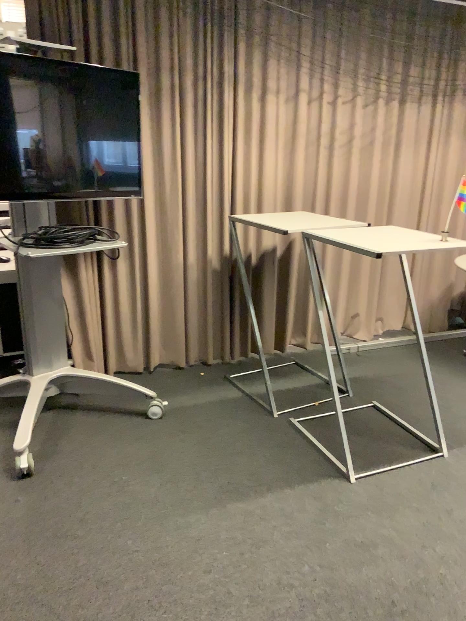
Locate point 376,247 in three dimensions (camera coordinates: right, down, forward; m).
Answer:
(0.65, -0.25, 2.33)

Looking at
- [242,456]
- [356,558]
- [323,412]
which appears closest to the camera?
[356,558]

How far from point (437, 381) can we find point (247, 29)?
257 cm

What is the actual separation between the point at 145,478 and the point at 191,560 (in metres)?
0.56

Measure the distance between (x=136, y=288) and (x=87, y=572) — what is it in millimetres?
1829

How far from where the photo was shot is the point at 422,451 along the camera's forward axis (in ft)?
8.78

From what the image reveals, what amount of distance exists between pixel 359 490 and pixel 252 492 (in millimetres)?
490

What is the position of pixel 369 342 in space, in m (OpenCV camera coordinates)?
(1.11, 0.31, 4.20)

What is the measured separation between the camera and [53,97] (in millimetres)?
2463

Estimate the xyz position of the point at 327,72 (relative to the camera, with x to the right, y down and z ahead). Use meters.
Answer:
(0.63, -1.53, 3.41)

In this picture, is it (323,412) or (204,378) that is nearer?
(323,412)

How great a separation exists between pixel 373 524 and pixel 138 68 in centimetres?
266

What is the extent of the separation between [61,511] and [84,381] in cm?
92

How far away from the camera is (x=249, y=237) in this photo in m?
3.57

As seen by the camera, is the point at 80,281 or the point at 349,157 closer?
the point at 80,281

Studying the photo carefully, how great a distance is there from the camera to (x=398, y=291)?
4.21 m

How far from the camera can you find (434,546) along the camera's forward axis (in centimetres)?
205

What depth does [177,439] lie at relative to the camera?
2756mm

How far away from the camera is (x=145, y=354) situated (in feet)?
11.5

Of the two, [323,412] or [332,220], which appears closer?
[332,220]

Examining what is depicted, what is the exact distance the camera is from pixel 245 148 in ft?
11.0

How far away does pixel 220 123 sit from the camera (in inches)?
128

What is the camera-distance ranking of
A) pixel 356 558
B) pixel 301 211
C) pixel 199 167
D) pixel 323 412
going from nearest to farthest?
1. pixel 356 558
2. pixel 323 412
3. pixel 199 167
4. pixel 301 211
